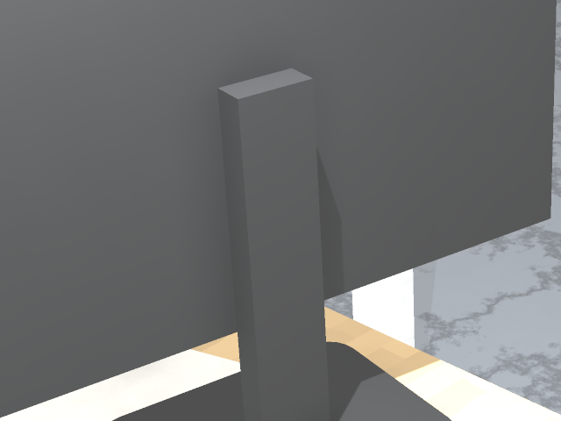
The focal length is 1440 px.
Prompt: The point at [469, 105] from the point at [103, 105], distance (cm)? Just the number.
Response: 28.8

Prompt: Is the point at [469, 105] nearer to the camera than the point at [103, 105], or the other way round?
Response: point at [103, 105]

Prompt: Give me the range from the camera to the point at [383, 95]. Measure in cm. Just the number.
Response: 98.0

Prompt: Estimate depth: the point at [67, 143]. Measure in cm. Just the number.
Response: 86.2

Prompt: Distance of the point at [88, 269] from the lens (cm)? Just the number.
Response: 90.1

